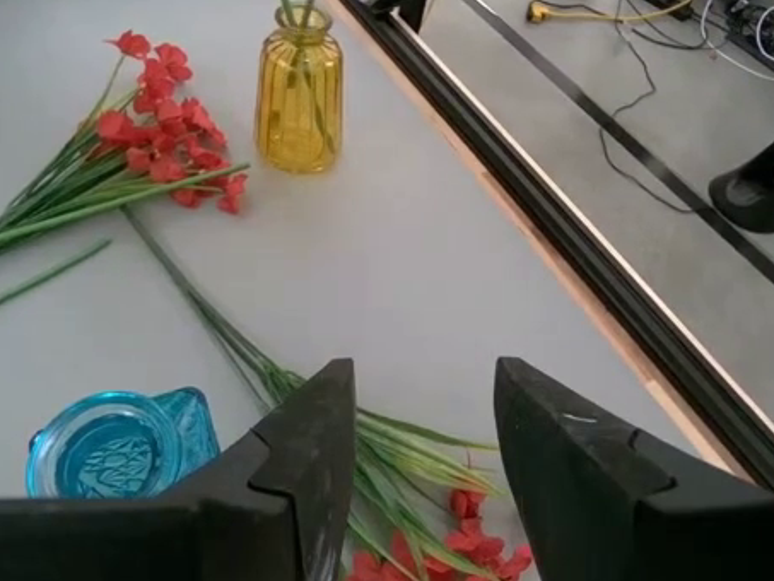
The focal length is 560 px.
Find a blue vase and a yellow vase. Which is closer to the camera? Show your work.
Blue vase: pixel (118, 450), depth ≈ 18.1 cm
Yellow vase: pixel (299, 93), depth ≈ 37.9 cm
Depths: 18.1 < 37.9
Closer to the camera: blue vase
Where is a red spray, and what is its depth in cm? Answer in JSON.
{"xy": [417, 561], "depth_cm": 26.7}
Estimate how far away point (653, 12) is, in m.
2.698
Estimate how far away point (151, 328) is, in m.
0.341
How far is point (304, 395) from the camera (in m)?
0.086
